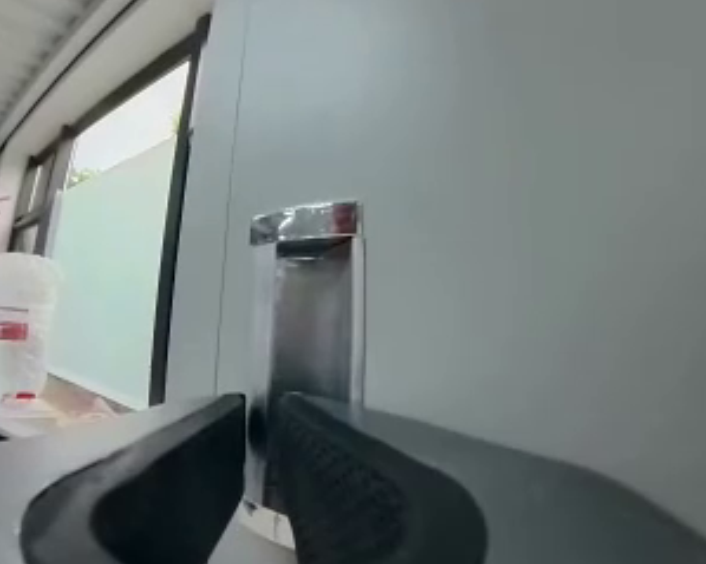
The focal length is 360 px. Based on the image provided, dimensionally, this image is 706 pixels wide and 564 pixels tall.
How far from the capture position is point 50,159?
215.5 cm

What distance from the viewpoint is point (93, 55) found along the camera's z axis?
136.4cm

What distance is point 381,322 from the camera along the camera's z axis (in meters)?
0.115

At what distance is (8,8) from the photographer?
1054 millimetres

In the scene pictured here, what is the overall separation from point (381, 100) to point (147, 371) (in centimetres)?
148.9

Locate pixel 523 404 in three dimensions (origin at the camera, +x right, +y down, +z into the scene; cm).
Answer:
(4.0, 2.9, 8.3)

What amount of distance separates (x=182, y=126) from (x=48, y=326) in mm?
914

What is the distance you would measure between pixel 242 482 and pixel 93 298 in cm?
193.2

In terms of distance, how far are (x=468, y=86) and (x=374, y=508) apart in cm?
11.0

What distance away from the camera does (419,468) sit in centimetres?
7.4

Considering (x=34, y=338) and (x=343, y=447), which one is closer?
(x=343, y=447)

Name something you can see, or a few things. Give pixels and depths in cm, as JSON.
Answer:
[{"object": "flat rectangular chrome handle", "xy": [310, 326], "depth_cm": 11.6}]

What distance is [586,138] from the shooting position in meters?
0.080

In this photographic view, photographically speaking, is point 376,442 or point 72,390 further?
point 72,390

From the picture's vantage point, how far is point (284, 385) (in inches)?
4.58

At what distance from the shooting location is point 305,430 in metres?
0.101

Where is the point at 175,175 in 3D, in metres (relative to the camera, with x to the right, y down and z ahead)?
(-0.654, -0.391, 1.175)

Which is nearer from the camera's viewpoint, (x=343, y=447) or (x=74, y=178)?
(x=343, y=447)
